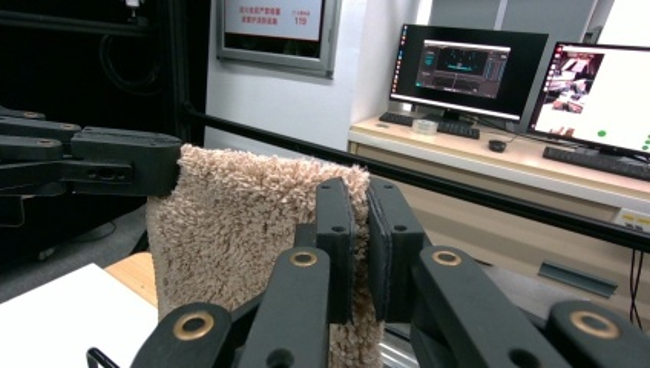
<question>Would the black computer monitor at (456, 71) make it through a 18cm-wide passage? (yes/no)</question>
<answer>no</answer>
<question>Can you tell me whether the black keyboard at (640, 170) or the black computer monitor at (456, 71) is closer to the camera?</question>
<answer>the black keyboard</answer>
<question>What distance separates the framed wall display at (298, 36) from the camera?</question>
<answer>135.6cm</answer>
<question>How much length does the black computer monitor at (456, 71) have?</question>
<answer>58.6cm</answer>
